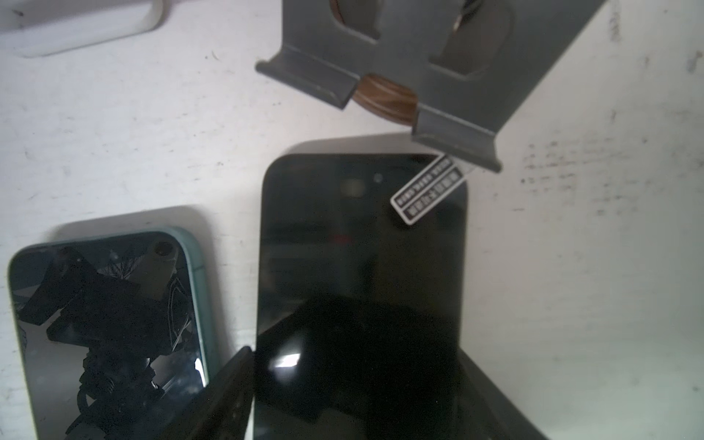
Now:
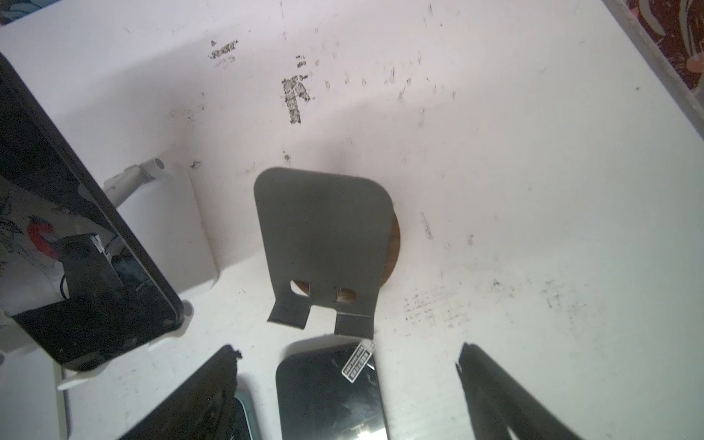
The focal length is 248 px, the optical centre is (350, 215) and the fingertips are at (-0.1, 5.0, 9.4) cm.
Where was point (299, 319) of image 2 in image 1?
[335, 86]
